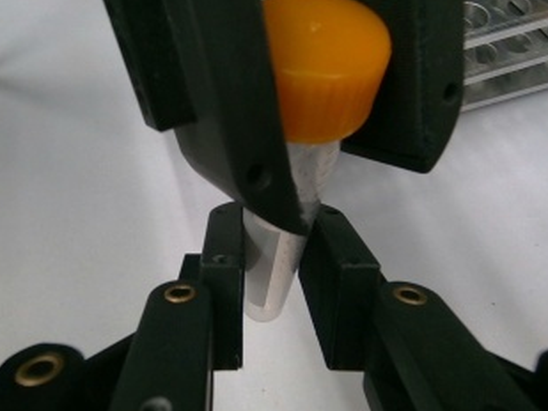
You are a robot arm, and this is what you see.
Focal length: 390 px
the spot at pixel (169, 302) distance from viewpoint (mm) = 66
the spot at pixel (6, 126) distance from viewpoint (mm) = 252
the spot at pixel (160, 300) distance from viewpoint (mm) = 67
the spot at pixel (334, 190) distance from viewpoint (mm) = 239
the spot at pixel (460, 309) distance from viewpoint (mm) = 209
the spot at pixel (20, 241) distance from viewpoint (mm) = 214
